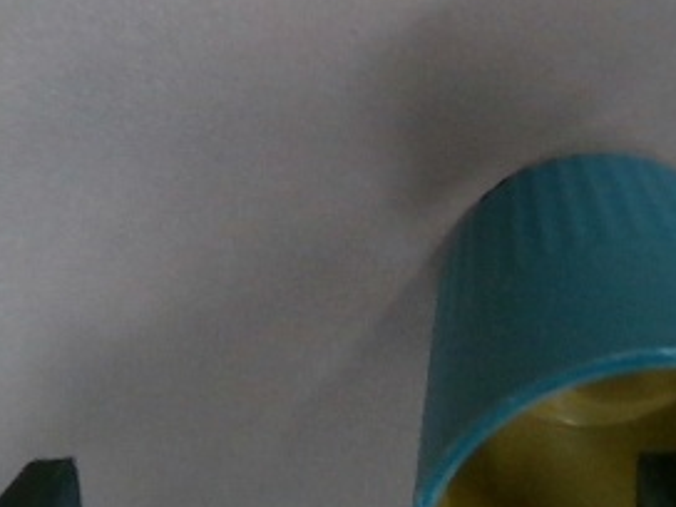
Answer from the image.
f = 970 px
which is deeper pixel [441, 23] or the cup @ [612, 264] Measured from the camera, the farther of pixel [441, 23] and the cup @ [612, 264] is pixel [441, 23].
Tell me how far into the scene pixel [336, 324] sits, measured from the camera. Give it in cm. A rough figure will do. The range from the camera to pixel [336, 324] is 24 centimeters.
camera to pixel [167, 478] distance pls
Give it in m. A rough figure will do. In this image, the depth of pixel [167, 478] is roughly 0.27 meters.
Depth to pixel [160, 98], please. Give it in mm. In camera coordinates, pixel [160, 98] has a depth of 223 millimeters.
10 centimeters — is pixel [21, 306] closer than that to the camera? No.
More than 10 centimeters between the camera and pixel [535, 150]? Yes.
